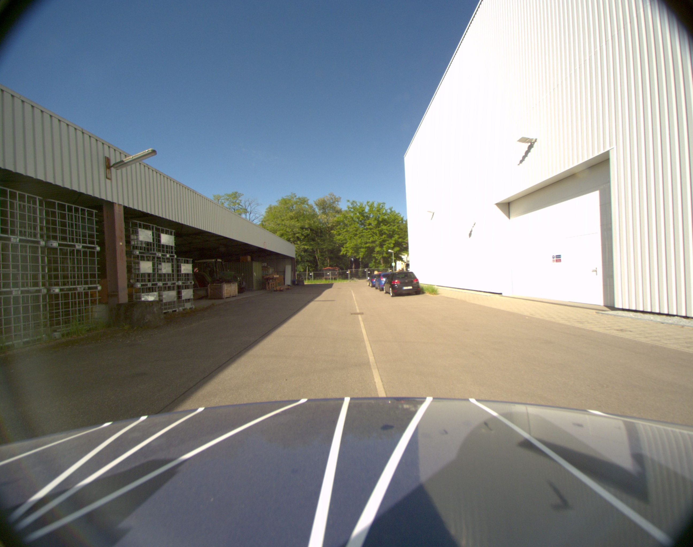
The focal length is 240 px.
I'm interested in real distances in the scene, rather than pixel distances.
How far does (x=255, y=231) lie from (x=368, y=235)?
30.0 meters

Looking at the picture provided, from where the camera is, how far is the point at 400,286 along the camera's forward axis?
13952 mm

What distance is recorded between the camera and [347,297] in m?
17.3

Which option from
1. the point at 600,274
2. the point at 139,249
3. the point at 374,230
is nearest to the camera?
the point at 600,274

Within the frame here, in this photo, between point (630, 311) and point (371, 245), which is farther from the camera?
point (371, 245)

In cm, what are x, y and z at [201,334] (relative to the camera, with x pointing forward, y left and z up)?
(693, 416, -166)

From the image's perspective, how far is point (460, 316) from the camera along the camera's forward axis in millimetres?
8122

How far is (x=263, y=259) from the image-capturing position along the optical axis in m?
34.1

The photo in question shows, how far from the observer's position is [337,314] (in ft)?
33.1

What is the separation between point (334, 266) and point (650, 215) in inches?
2060

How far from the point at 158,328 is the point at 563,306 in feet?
44.7

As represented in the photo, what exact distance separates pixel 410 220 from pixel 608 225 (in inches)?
793

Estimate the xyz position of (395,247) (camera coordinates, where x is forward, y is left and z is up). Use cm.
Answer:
(4549, -883, 530)

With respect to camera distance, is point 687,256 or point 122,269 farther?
point 122,269

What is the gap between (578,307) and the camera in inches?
322

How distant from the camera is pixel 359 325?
7968 mm

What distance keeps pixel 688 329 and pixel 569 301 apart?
144 inches

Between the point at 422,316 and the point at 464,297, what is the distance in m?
5.27

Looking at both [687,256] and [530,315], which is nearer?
[687,256]

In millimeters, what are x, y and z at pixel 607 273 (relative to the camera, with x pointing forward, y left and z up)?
(7257, -7752, 66)

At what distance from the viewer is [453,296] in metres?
13.2

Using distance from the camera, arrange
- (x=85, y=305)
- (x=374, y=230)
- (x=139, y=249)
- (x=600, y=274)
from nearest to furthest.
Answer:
(x=600, y=274) → (x=85, y=305) → (x=139, y=249) → (x=374, y=230)

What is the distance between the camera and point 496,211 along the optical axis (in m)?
11.4
